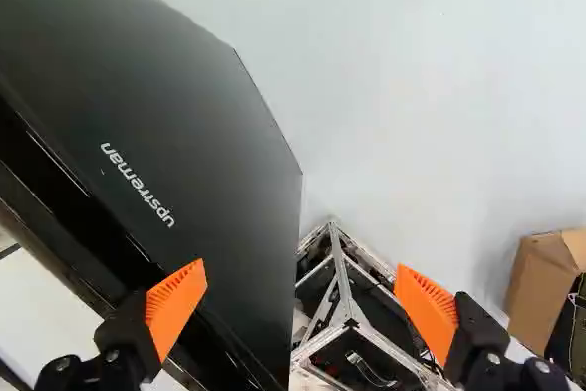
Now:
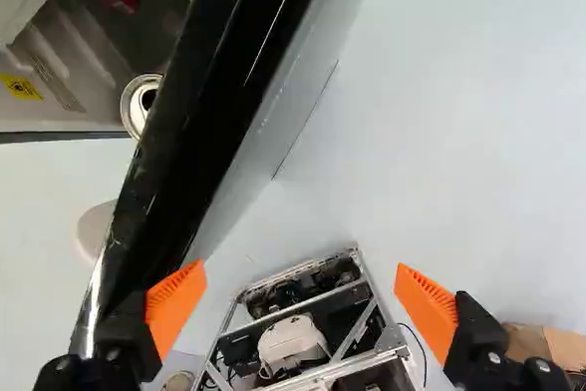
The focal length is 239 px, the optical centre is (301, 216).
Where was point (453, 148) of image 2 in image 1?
[394, 83]
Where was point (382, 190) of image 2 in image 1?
[337, 156]
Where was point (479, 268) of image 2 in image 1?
[473, 194]
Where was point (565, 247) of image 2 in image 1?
[568, 137]
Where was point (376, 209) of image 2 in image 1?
[340, 177]
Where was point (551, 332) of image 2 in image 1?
[572, 237]
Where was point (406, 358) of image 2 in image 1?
[357, 327]
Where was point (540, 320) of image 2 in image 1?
[565, 222]
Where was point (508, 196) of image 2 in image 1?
[478, 109]
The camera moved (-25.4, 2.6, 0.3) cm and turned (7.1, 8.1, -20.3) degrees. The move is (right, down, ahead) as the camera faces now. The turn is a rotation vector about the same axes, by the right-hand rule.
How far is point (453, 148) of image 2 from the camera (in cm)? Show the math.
Match in image 1: (394, 83)
Lens distortion: small
Without the rotation = (394, 83) rotated by (-7.1, -8.1, 20.3) degrees = (385, 155)
Shift in x = 385 − 453 = -68 px
Pixels from centre = 385 − 301 = 84 px
Depth = (focal length × move right − pixels from centre × move ahead) ÷ shift = (239 × (-25.4) − 84 × 0.3) ÷ (-68) = (-6070.6 − 25.2) ÷ (-68) = -6095.8 ÷ (-68) = 89.6 cm
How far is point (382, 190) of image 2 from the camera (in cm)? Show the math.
Match in image 1: (337, 156)
Lens distortion: small
Without the rotation = (337, 156) rotated by (-7.1, -8.1, 20.3) degrees = (316, 197)
Shift in x = 316 − 382 = -66 px
Pixels from centre = 316 − 301 = 15 px
Depth = (focal length × move right − pixels from centre × move ahead) ÷ shift = (239 × (-25.4) − 15 × 0.3) ÷ (-66) = (-6070.6 − 4.5) ÷ (-66) = -6075.1 ÷ (-66) = 92.0 cm
